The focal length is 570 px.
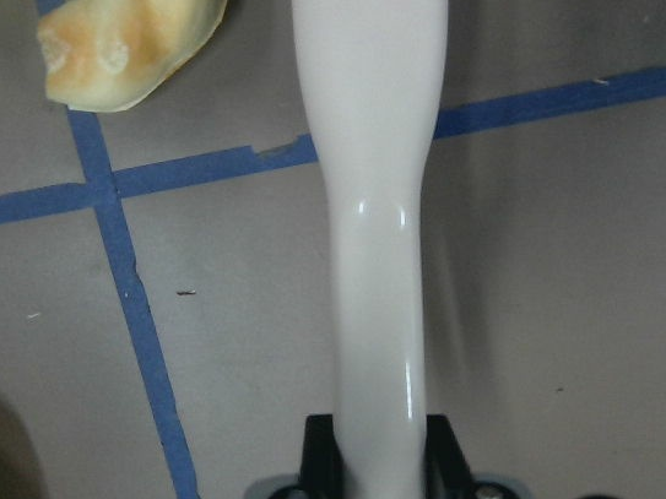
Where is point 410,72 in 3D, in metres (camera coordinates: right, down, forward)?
(0.018, -0.042, 0.135)

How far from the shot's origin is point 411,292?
0.446ft

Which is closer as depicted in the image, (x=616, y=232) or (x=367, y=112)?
(x=367, y=112)

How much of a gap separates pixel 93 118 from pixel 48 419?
118 mm

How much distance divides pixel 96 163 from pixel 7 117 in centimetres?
3.3

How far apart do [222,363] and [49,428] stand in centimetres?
7.3

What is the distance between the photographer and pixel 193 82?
0.192 m

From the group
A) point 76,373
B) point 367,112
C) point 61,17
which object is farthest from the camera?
point 76,373

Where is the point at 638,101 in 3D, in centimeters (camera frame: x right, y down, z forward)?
(10.6, -5.2, 19.4)

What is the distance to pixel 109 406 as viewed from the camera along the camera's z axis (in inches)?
8.66

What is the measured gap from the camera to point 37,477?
0.227 m

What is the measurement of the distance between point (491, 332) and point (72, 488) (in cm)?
17.7

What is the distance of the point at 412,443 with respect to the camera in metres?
0.134

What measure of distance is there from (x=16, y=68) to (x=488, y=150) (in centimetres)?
16.3

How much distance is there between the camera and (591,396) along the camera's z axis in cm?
22.1

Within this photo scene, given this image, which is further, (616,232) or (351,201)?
(616,232)

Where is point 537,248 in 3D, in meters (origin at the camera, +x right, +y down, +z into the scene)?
(0.075, 0.000, 0.207)

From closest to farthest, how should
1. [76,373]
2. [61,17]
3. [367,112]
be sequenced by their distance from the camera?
1. [367,112]
2. [61,17]
3. [76,373]

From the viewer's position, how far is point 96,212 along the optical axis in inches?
7.94

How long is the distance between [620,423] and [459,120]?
137 mm

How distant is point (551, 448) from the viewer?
0.227 m

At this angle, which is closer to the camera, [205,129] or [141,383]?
[205,129]

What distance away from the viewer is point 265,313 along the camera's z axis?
8.33 inches
